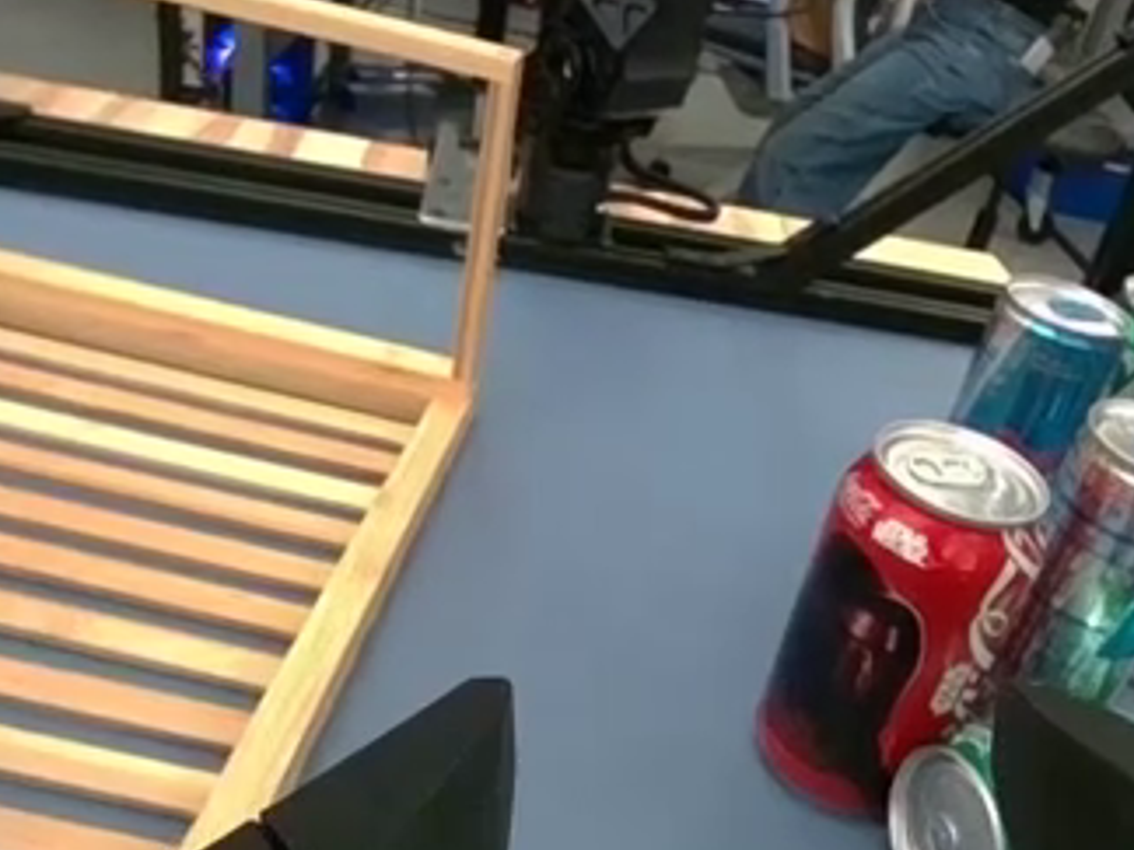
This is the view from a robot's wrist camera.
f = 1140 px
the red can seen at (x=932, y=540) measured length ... 13 centimetres.
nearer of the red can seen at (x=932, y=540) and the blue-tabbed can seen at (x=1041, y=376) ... The red can.
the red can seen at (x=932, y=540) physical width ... 6 centimetres.
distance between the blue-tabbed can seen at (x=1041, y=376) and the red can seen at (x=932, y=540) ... 13 centimetres.
